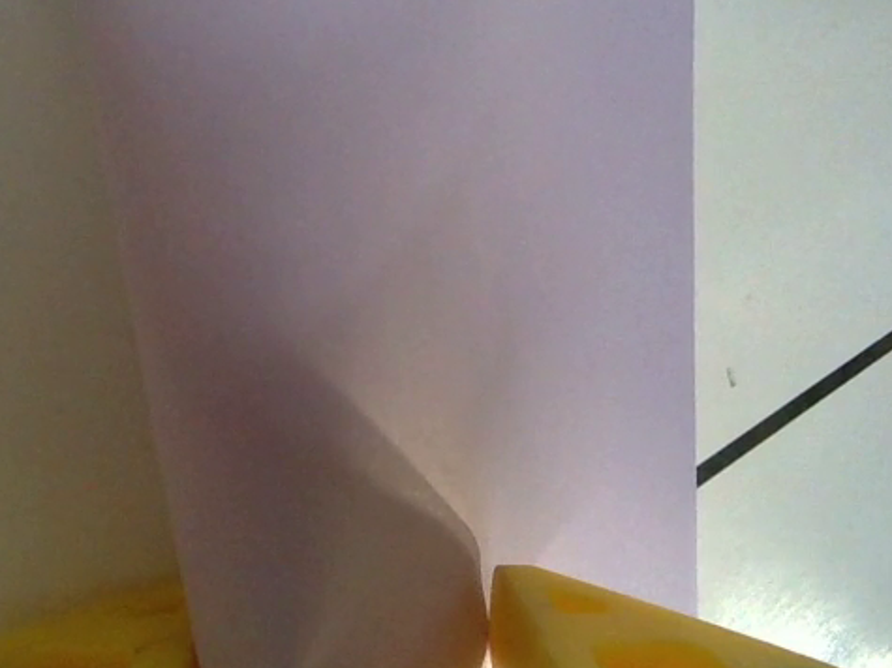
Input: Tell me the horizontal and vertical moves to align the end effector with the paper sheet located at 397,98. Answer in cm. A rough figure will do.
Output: 0 right / 6 up
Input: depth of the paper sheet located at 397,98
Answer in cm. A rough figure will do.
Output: 8
